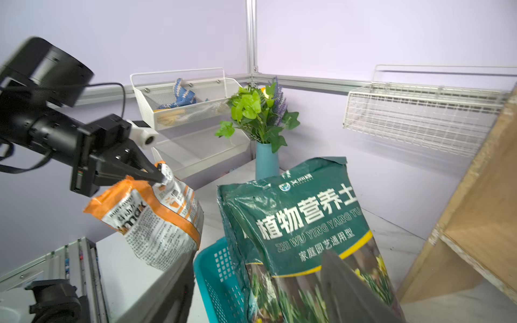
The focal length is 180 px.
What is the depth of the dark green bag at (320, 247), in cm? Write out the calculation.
Physical size ≈ 23.2 cm
Opposite edges: (235, 271), (372, 233)
Size in pixels = √((372 − 235)² + (271 − 233)²) = 142 px
Depth = focal length × physical size / size in pixels = 180 × 23.2 / 142 = 29.4 cm
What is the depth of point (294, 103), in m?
0.72
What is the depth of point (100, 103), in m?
0.50
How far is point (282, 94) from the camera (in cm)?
64.4
